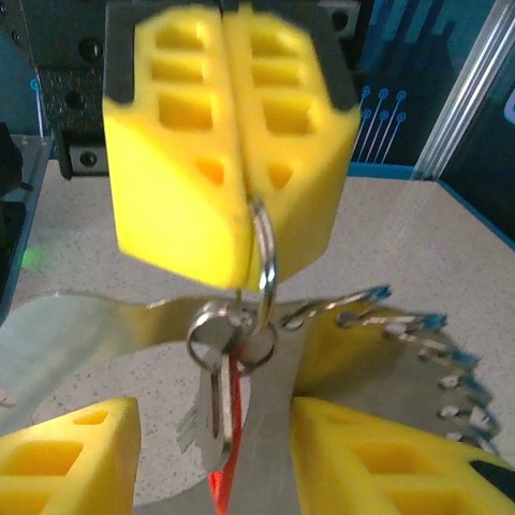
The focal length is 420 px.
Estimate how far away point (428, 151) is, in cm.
84.4
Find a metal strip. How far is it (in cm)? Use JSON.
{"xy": [503, 24], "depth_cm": 68.9}
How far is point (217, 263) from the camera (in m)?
0.072
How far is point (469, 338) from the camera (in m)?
0.475
